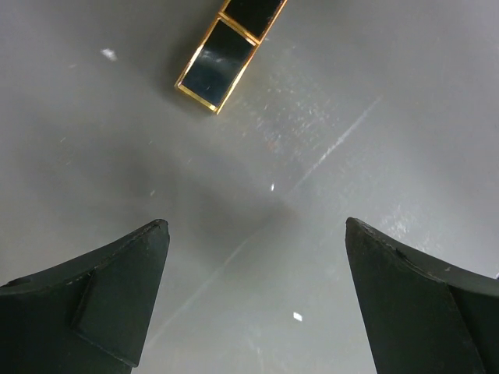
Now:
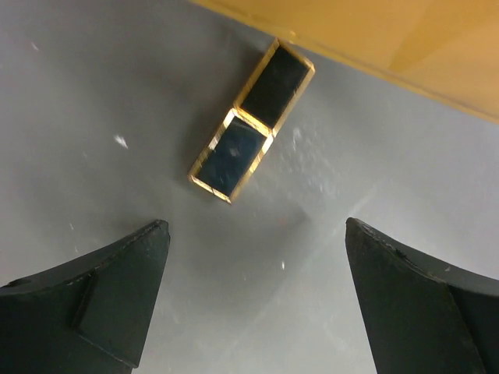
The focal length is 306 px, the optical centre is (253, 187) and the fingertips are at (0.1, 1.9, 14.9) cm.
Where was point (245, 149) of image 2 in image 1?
[232, 56]
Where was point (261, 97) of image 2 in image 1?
[247, 2]
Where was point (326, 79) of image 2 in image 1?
out of view
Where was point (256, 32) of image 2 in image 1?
out of view
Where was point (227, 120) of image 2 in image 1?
[212, 25]
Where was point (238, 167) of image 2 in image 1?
[224, 75]
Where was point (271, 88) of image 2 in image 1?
out of view
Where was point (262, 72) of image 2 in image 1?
out of view
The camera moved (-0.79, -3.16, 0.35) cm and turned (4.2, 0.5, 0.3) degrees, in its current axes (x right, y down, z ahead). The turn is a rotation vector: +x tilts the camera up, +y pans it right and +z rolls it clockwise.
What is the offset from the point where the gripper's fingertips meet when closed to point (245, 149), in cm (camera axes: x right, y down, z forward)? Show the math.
Same point in image 1: (232, 56)
Lens distortion: small
Without the rotation = (232, 56) rotated by (-4.2, -0.5, -0.3) degrees = (229, 82)
Parallax in y = 82 - 149 = -67 px
Pixels from centre = 82 - 187 = -105 px
Depth = (focal length * move down - pixels from centre * move ahead) / parallax = (306 * (-3.16) - (-105) * 0.35) / (-67) = (-966.96 - (-36.75)) / (-67) = -930.21 / (-67) = 13.9 cm
Right of the camera = (x - centre x) * depth / focal length = (245 - 253) * 13.9 / 306 = -0.4 cm
Down from the camera = (y - centre y) * depth / focal length = (149 - 187) * 13.9 / 306 = -1.7 cm
Offset = (right, down, depth) - fingertips = (-0.4, -1.7, 13.9) - (0.1, 1.9, 14.9) = (-0.5, -3.6, -1.0) cm
Would the fingertips close on that exact spot? no
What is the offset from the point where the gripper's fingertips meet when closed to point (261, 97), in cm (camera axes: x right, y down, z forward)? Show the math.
Same point in image 1: (247, 2)
Lens distortion: small
Without the rotation = (247, 2) rotated by (-4.2, -0.5, -0.3) degrees = (244, 31)
Parallax in y = 31 - 97 = -66 px
Pixels from centre = 31 - 187 = -156 px
Depth = (focal length * move down - pixels from centre * move ahead) / parallax = (306 * (-3.16) - (-156) * 0.35) / (-66) = (-966.96 - (-54.6)) / (-66) = -912.36 / (-66) = 13.8 cm
Right of the camera = (x - centre x) * depth / focal length = (261 - 253) * 13.8 / 306 = 0.4 cm
Down from the camera = (y - centre y) * depth / focal length = (97 - 187) * 13.8 / 306 = -4.1 cm
Offset = (right, down, depth) - fingertips = (0.4, -4.1, 13.8) - (0.1, 1.9, 14.9) = (0.3, -6.0, -1.1) cm
Would the fingertips close on that exact spot? no
